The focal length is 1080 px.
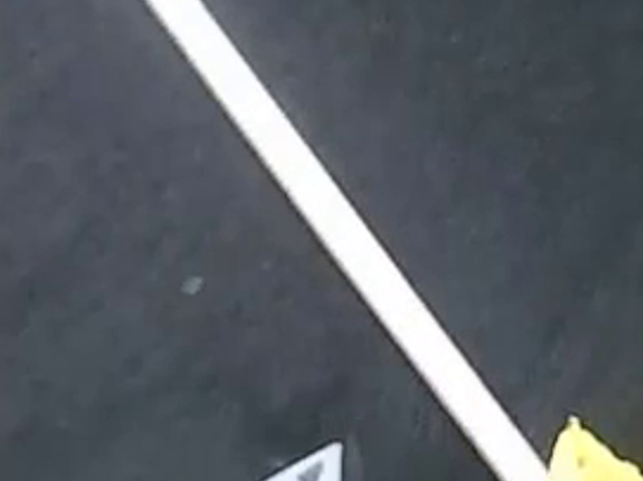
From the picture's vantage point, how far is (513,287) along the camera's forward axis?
0.170m

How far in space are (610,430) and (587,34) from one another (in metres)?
0.069

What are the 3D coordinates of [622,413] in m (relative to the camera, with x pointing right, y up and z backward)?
(0.048, -0.028, -0.168)

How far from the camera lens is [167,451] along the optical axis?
15.2cm

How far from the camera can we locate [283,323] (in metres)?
0.161

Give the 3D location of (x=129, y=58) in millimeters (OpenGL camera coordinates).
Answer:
(-29, 28, -169)

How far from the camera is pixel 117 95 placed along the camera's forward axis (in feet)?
0.547

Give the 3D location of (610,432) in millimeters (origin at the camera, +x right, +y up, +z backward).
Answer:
(46, -30, -166)

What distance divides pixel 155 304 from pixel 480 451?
2.10 inches

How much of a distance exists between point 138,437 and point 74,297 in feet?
0.072

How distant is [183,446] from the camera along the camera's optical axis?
0.500ft

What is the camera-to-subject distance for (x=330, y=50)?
17.6 centimetres

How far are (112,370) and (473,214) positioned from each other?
0.061 metres

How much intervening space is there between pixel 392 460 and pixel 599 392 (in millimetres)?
36

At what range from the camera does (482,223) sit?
0.172 metres

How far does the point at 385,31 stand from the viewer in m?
0.179

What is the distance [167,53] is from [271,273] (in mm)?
38

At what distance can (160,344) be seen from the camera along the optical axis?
156 mm
